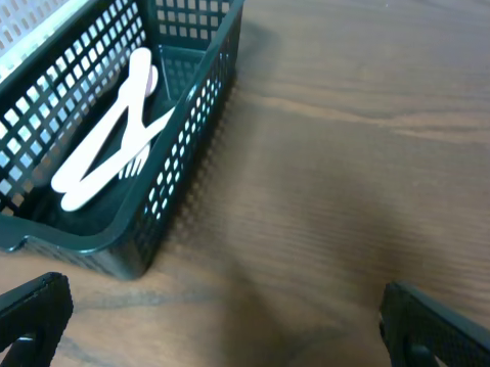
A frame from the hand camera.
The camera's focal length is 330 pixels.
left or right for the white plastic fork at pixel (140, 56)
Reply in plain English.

To grasp the white plastic fork at pixel (140, 56), the jaws have to slide left.

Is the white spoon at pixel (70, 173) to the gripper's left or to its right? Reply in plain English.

The white spoon at pixel (70, 173) is positioned to the gripper's left.

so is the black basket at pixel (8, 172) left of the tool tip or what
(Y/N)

Y.

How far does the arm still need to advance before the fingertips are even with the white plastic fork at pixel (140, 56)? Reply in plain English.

To be level with the white plastic fork at pixel (140, 56), the gripper must still advance 28.9 centimeters.

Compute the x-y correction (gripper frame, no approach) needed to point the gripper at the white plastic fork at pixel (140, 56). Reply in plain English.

To line the gripper up with the white plastic fork at pixel (140, 56) in its own frame, it should move 8.7 centimeters to the left and 4.7 centimeters up.

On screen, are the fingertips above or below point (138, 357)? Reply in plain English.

In the photo, the fingertips are above point (138, 357).

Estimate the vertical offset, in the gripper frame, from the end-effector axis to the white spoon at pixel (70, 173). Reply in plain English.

In the gripper's frame, the vertical correction needed to align with the white spoon at pixel (70, 173) is 3.5 centimeters down.

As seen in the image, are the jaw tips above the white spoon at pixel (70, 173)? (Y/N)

N.

